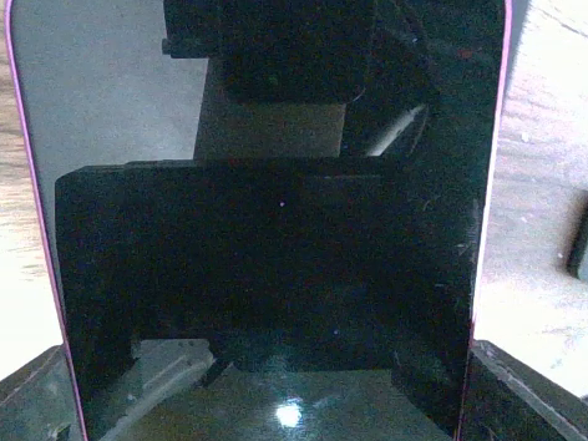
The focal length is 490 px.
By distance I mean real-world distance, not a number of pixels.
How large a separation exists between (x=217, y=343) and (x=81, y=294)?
2.3 centimetres

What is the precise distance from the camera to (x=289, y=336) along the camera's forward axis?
8.1 centimetres

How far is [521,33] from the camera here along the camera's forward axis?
0.28m

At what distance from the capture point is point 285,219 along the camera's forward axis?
0.07 m

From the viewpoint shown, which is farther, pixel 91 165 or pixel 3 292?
pixel 3 292

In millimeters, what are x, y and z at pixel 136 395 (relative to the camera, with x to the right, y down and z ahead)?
(-27, 30, 83)

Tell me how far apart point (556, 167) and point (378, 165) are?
330 mm

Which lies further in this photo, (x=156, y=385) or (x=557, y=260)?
(x=557, y=260)

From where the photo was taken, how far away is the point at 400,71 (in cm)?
7.0

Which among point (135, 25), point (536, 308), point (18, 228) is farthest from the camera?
point (536, 308)

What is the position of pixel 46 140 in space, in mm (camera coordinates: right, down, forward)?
(-36, -12, 69)

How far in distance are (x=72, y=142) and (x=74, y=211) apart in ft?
0.04

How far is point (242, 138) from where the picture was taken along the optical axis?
0.233ft

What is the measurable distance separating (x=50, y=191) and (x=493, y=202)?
293 mm

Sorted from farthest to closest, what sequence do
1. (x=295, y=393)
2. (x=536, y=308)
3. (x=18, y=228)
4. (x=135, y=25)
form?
(x=536, y=308) > (x=18, y=228) > (x=295, y=393) > (x=135, y=25)

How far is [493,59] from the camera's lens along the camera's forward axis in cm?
7.0

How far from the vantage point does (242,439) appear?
0.09 metres

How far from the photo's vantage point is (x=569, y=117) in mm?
349

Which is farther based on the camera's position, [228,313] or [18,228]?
[18,228]

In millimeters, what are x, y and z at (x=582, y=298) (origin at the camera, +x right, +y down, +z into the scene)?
(247, 66, 432)

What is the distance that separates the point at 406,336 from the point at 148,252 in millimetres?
44

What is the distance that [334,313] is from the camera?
8.1 cm
